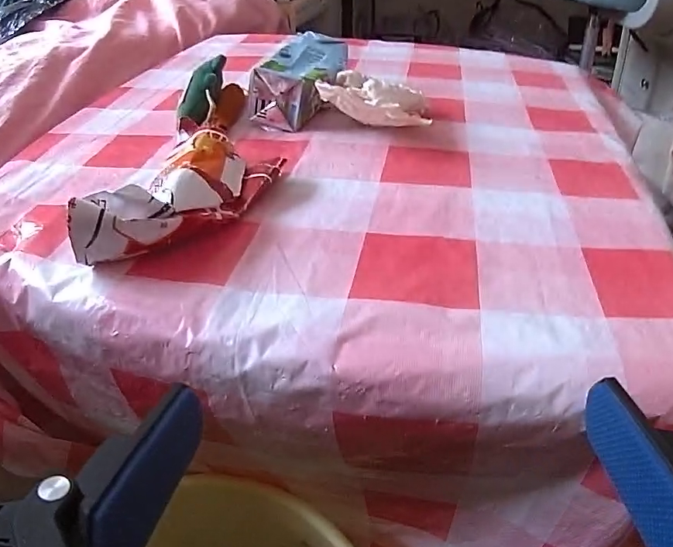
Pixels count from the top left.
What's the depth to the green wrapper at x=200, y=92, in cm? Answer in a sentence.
From where the picture was taken, the green wrapper at x=200, y=92 is about 34.2 centimetres away.
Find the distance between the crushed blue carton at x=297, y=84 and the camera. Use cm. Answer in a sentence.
In this image, the depth of the crushed blue carton at x=297, y=84 is roughly 32.4 centimetres.
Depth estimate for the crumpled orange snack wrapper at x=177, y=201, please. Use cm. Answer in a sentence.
The z-distance from the camera to the crumpled orange snack wrapper at x=177, y=201 is 22.0 centimetres.
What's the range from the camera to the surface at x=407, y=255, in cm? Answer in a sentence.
The distance from the camera to the surface at x=407, y=255 is 22.7 centimetres.
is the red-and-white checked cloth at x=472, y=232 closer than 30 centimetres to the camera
yes
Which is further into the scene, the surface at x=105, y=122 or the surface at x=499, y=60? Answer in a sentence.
Between the surface at x=499, y=60 and the surface at x=105, y=122, the one that lies farther from the camera is the surface at x=499, y=60.
